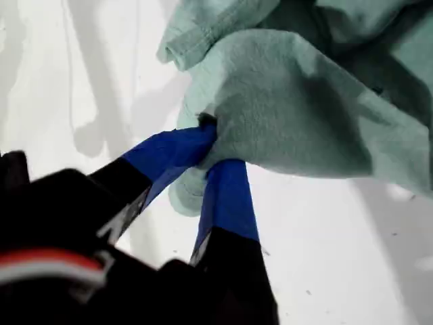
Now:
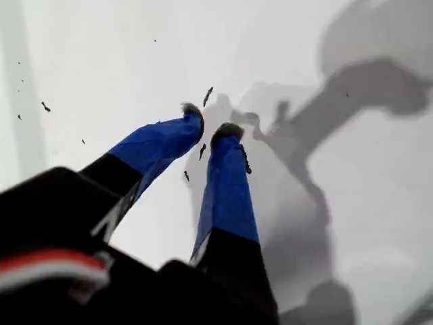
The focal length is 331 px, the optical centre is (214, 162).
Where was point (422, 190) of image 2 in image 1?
out of view
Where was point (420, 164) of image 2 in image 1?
out of view
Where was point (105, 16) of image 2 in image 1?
[334, 207]
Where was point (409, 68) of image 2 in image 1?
out of view
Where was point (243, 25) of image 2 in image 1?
out of view
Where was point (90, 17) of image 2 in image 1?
[318, 204]
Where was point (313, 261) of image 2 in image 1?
out of view
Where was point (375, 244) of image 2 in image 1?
out of view
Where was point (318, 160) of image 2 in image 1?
out of view
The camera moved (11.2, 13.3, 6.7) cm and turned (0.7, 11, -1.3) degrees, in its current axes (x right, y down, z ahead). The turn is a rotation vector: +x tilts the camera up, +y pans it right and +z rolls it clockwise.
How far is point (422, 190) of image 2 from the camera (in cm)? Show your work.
Same point in image 1: out of view, so can't triangulate
Depth ≈ 14.4 cm
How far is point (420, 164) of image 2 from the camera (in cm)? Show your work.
Same point in image 1: out of view, so can't triangulate
Depth ≈ 14.3 cm
